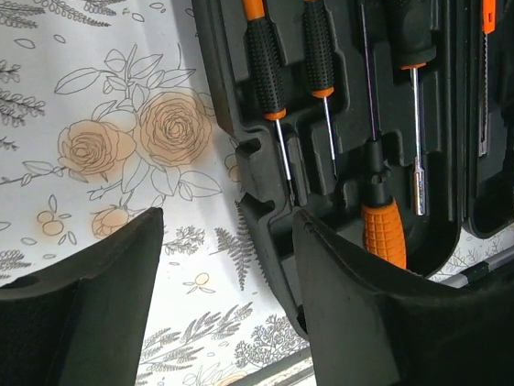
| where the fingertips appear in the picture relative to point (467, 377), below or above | Above |
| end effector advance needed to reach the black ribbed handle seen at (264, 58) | 5.7 centimetres |
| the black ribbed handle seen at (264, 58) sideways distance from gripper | 1.7 centimetres to the right |
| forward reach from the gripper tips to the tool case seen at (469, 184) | 6.5 centimetres |
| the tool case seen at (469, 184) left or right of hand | Right |
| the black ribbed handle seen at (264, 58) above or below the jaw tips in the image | Above |
